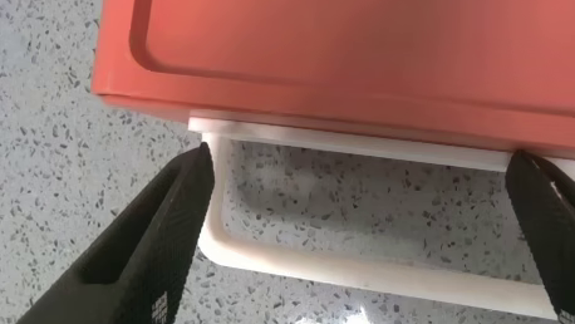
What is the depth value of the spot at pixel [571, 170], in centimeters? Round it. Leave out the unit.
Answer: 12
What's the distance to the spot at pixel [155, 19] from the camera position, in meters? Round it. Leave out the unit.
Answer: 0.13
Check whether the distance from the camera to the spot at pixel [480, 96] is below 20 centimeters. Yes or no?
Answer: Yes.
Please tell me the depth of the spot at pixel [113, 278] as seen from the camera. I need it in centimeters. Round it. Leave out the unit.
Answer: 9
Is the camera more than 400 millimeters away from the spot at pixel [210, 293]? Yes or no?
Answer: No.
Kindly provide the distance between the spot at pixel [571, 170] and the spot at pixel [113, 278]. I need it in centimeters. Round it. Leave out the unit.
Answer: 13
